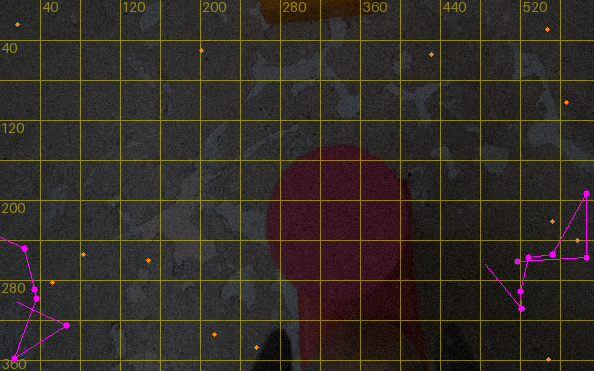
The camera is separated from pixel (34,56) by 0.254m.
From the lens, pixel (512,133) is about 0.207m away.
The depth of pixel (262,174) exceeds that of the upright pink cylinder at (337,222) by 0.129m.
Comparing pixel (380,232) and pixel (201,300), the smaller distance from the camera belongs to pixel (380,232).
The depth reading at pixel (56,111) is 0.247m.
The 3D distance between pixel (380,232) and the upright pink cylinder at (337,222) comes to 0.009m.
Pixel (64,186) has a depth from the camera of 0.239m.
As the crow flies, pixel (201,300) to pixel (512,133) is 0.160m.
